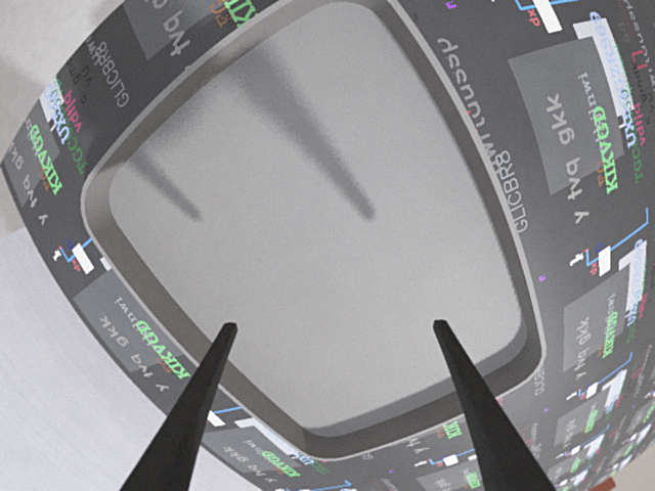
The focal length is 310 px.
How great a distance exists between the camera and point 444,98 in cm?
12.9

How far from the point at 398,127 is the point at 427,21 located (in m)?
0.07

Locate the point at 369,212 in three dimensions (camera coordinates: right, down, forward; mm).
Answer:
(24, -19, 169)

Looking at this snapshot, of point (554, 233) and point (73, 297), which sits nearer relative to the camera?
point (554, 233)

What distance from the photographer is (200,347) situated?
0.20m

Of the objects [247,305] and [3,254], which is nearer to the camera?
[247,305]

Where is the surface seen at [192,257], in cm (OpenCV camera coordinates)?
(-8.7, 0.8, 18.4)

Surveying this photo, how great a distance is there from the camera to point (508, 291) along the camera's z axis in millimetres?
185

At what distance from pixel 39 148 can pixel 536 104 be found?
362mm

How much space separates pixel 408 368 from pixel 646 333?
0.32 meters

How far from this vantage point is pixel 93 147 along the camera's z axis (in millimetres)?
161

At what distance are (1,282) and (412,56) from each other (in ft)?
2.02

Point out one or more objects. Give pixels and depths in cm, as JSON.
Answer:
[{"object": "tray", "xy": [321, 227], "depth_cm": 17.4}]

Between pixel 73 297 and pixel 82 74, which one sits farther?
pixel 73 297

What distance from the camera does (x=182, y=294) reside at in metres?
0.20

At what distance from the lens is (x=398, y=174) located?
6.33 inches

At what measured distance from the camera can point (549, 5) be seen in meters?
0.12

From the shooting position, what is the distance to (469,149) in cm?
14.1
